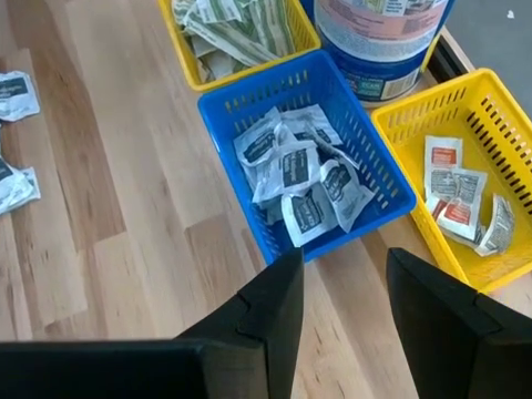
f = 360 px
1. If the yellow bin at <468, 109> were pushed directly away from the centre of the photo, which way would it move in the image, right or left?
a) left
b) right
b
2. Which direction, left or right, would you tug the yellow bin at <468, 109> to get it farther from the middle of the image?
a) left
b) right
b
